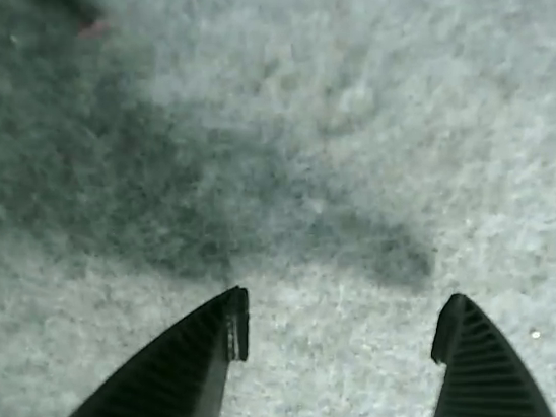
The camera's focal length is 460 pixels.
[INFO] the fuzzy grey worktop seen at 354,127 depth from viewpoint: 11.2 cm
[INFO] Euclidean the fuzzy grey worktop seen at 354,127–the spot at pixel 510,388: 6.5 cm
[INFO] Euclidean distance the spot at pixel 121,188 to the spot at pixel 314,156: 5.0 cm
